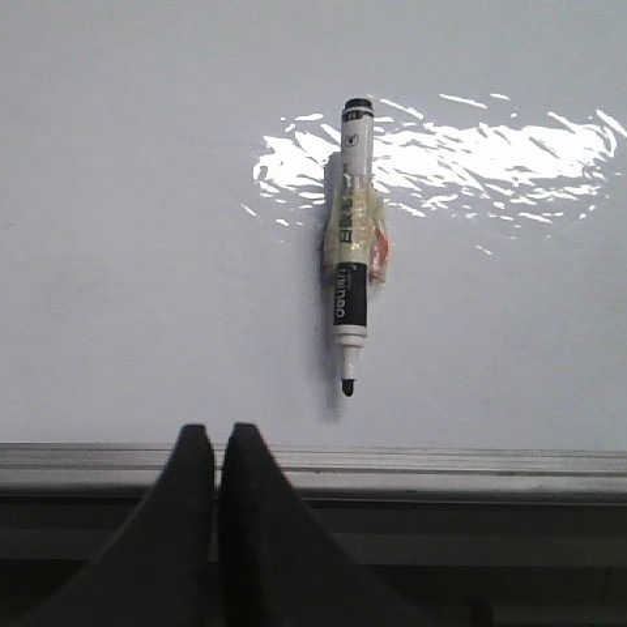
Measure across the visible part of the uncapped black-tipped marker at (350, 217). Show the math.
Actual size ≈ 13.4 cm
Opposite edges: (348, 396), (352, 99)
Size in pixels = √((352 − 348)² + (396 − 99)²) = 297 px
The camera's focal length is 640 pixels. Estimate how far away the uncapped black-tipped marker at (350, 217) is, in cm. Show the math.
Distance = focal length × actual size ÷ size in pixels = 640 × 13.4 ÷ 297 = 28.9 cm
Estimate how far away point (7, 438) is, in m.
0.277
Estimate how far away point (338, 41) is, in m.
0.344
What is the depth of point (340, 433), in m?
0.284
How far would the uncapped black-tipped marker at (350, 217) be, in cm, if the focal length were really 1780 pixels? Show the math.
Distance = focal length × actual size ÷ size in pixels = 1780 × 13.4 ÷ 297 = 80.3 cm
